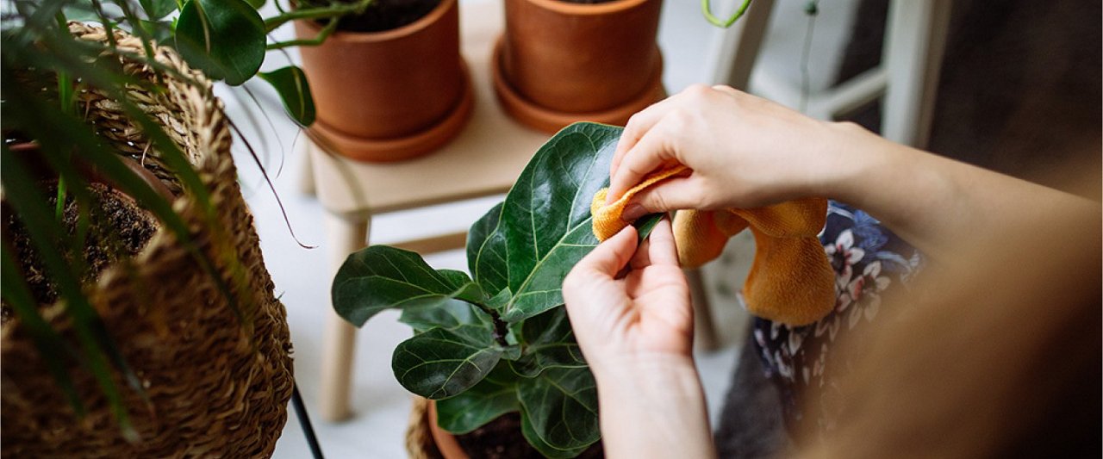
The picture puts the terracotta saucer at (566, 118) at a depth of 1095 millimeters.
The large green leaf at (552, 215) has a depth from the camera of 850 millimeters.
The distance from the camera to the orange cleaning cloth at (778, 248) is 905 millimeters.
